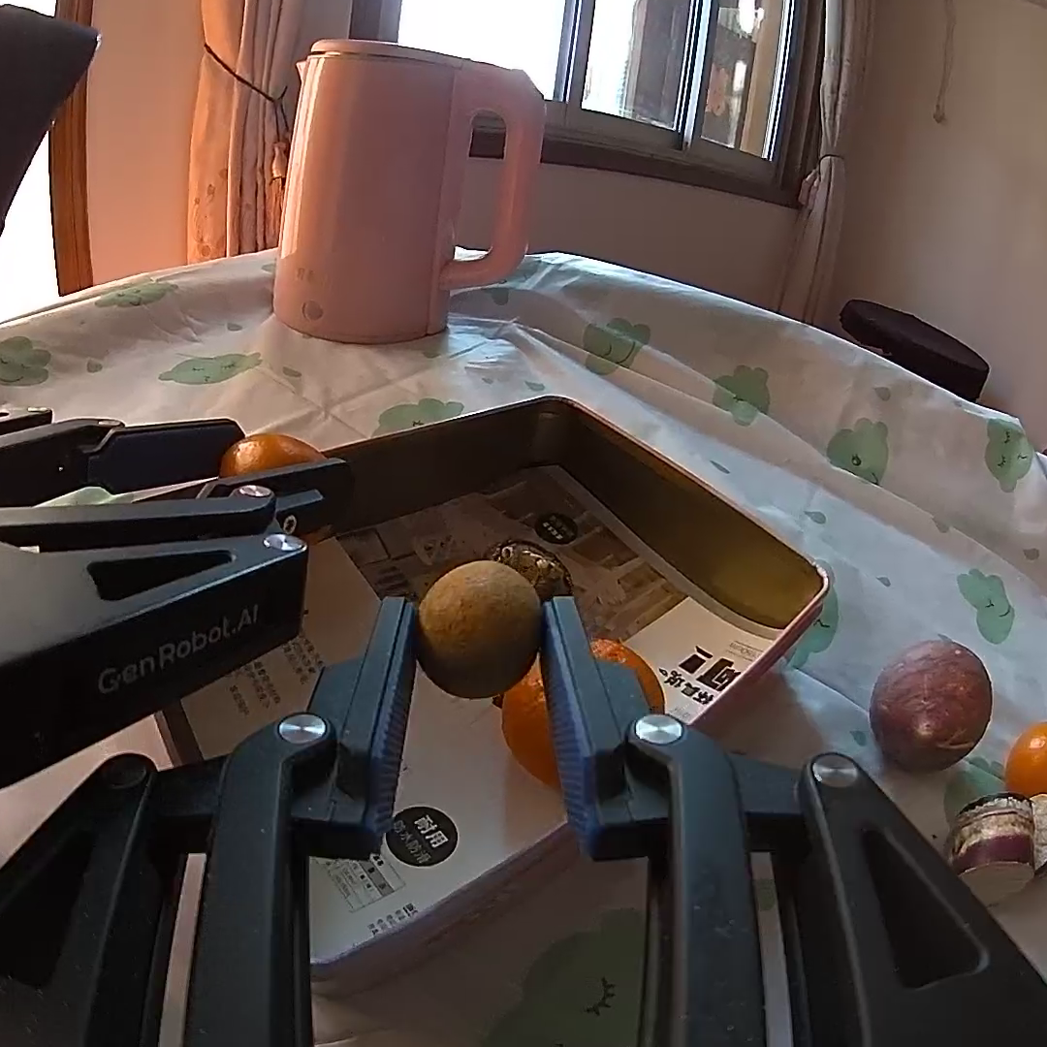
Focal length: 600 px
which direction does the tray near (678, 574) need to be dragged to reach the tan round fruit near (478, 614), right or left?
Left
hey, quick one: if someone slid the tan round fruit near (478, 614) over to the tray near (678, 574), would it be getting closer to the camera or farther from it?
Farther
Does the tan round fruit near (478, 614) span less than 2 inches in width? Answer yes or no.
Yes
